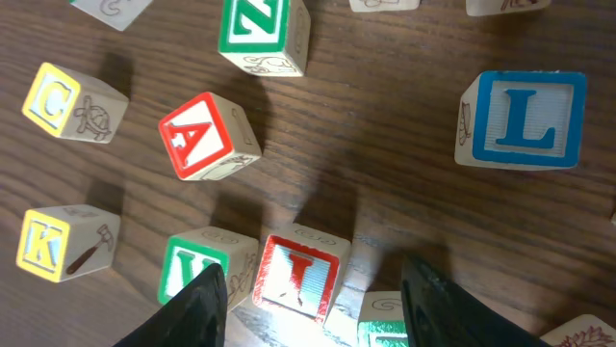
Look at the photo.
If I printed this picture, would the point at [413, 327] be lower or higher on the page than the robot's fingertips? lower
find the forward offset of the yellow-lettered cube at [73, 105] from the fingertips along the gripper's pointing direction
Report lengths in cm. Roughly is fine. 8 centimeters
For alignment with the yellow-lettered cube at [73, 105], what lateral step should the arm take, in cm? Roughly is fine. 11 centimeters to the left
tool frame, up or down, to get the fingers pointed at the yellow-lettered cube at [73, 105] up
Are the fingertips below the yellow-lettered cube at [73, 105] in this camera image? yes
